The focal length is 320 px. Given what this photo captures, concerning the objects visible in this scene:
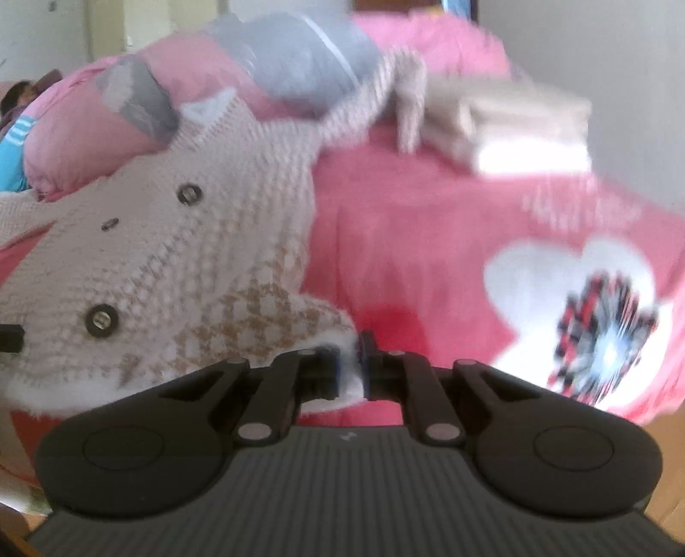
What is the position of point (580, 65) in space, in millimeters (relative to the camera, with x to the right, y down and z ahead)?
(992, -879, 884)

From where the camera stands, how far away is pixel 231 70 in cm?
47.2

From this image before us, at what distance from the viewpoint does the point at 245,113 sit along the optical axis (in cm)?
50.8

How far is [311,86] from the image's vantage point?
51.4cm

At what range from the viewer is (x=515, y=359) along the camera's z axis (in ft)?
0.64

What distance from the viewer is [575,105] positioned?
0.30m

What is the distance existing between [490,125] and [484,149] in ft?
0.10

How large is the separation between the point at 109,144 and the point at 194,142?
0.687 feet

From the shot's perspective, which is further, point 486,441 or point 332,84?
point 332,84

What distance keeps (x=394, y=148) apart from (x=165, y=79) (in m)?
0.48

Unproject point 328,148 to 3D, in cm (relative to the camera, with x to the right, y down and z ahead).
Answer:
(-3.2, -17.7, 44.2)

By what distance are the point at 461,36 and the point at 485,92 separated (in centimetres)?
38.8

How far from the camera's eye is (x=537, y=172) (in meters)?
0.34

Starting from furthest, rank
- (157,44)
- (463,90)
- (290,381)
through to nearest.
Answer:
1. (157,44)
2. (463,90)
3. (290,381)

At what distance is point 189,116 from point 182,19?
2.19m

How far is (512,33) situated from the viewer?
1.21 m

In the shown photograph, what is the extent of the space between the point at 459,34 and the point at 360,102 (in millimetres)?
371

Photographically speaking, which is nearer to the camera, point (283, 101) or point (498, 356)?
point (498, 356)

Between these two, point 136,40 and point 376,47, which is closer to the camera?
point 376,47

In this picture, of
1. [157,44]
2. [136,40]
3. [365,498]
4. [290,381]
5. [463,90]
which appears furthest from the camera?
[136,40]

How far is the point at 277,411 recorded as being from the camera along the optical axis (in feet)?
0.21

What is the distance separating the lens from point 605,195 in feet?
0.91

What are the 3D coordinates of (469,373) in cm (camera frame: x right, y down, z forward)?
(3.3, 2.9, 8.1)
